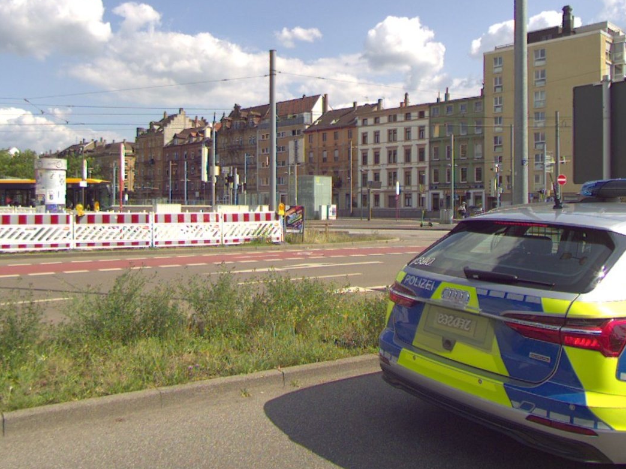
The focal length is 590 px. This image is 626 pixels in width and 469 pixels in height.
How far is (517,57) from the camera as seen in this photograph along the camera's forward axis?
824 centimetres

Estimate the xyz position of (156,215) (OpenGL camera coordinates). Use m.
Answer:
(-4.57, 0.55, -16.86)

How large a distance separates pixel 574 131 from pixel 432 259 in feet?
24.6

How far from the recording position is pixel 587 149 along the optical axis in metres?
9.91

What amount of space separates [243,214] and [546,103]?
234ft

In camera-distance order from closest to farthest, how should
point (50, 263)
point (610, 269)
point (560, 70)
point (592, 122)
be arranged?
point (610, 269) → point (592, 122) → point (50, 263) → point (560, 70)

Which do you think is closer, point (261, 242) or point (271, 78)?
point (261, 242)

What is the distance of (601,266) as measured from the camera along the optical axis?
3.04 m

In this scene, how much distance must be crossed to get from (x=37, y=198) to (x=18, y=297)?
13.1 meters

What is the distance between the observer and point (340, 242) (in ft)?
63.1

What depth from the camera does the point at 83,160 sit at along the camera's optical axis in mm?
34694

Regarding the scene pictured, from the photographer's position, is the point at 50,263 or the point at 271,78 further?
the point at 271,78

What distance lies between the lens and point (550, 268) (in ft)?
11.3

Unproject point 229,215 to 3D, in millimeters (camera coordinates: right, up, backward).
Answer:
(-2596, 571, -18068)

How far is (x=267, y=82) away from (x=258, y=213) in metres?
6.38

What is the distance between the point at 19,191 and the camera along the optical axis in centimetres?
3827

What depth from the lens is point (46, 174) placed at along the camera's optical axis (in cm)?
2035

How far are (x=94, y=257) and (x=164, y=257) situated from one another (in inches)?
66.7

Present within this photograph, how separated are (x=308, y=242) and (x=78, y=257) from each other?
23.9ft

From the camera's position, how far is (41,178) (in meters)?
20.3

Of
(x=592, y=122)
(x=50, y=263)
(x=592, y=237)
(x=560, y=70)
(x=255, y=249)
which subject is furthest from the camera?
(x=560, y=70)

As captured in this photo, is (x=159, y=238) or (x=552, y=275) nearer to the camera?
(x=552, y=275)

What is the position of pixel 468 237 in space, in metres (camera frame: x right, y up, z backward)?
(1.09, -0.01, -4.26)
